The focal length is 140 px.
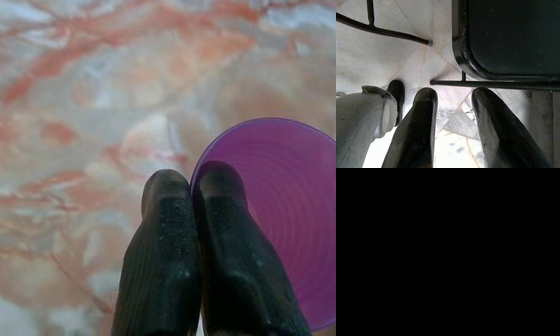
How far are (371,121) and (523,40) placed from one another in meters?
0.267

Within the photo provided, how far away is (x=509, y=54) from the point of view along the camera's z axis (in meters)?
0.230

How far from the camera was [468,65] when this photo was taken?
0.229 meters

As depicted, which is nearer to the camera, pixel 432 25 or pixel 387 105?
pixel 387 105

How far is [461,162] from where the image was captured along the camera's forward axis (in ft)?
2.225

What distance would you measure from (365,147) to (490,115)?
0.176 meters

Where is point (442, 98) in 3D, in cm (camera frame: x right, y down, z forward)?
(-2.5, 7.2, 64.9)

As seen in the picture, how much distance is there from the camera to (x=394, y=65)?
60.5 cm

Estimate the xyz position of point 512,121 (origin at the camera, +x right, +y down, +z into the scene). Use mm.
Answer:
(29, 18, 64)

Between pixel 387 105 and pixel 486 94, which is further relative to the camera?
pixel 387 105

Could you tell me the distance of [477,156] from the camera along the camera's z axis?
688 millimetres

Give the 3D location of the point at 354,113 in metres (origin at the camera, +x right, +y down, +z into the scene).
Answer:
(-0.120, 0.040, 0.181)

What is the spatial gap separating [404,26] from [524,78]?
20.59 inches

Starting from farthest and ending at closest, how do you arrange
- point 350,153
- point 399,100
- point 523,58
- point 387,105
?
point 399,100
point 387,105
point 523,58
point 350,153

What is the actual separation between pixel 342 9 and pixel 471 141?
30.75 inches

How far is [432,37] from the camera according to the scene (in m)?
0.614

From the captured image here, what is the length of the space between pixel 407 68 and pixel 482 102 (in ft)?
1.875

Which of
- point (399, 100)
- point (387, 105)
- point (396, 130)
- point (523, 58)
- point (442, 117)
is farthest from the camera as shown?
point (442, 117)

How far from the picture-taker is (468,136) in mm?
678

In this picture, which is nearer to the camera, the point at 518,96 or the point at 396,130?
the point at 396,130

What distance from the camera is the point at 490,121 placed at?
6.9 centimetres

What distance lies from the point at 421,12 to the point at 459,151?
64.8 centimetres

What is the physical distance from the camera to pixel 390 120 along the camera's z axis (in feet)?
1.160
